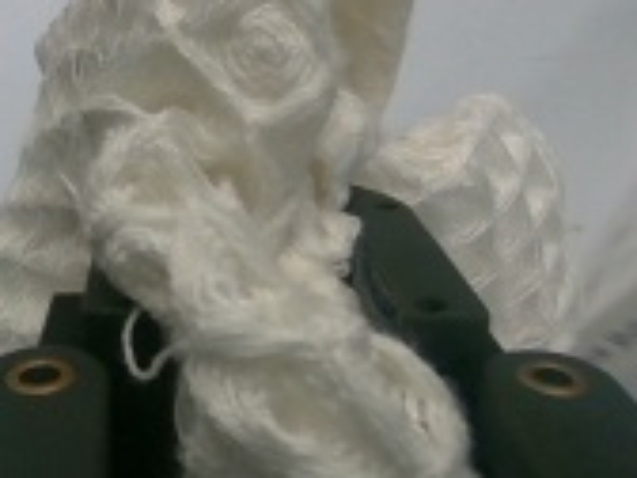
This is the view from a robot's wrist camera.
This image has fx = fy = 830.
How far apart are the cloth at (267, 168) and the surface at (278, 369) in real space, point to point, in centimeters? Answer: 2.6 centimeters
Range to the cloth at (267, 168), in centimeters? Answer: 9.3 centimeters
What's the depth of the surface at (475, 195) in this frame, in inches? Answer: 6.0 inches
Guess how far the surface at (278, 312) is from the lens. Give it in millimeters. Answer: 78 millimeters
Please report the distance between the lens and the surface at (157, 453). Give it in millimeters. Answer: 86 millimeters
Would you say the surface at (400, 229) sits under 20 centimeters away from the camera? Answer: Yes
